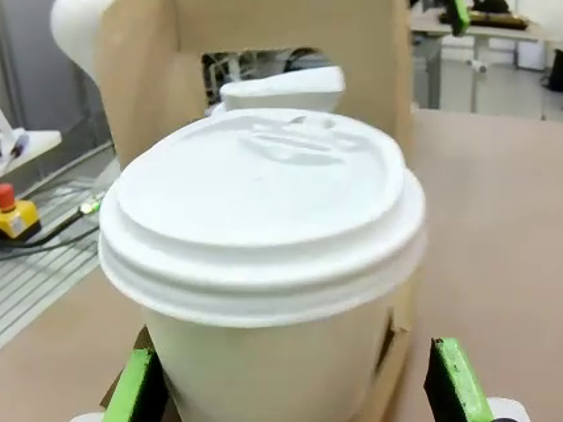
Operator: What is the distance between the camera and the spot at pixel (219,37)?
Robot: 17.3 cm from the camera.
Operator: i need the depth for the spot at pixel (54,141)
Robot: 95.1 cm or so.
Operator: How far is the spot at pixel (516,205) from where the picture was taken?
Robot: It's about 45.1 cm away.
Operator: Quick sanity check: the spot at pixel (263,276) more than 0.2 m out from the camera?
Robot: Nope
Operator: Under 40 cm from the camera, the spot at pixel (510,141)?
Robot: Nope
